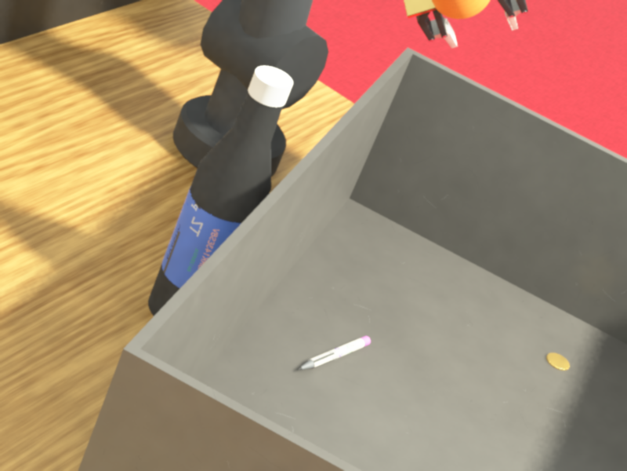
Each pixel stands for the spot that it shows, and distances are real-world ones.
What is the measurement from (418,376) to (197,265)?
227mm

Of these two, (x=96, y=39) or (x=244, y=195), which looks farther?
(x=96, y=39)

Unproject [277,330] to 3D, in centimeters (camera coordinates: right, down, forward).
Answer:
(-3.1, 8.0, 134.6)

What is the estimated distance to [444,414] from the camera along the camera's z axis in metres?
1.333

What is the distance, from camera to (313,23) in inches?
150.78

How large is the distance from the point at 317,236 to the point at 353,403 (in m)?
0.234

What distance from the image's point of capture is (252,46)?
1.456m

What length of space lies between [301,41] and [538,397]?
382mm

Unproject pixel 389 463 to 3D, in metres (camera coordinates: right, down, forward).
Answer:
(0.059, 0.178, 1.255)

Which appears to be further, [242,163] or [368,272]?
[368,272]

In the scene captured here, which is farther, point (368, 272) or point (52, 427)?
point (368, 272)

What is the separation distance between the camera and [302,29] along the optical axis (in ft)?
4.802

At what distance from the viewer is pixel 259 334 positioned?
133.3 cm

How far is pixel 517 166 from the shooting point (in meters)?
1.492

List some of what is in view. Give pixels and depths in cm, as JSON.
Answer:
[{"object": "coin", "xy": [557, 361], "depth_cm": 145.7}, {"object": "pen", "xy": [336, 353], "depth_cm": 133.7}]

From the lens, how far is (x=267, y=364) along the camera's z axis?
4.277 ft

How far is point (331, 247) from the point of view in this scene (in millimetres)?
1482

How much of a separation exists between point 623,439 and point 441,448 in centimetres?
19.6
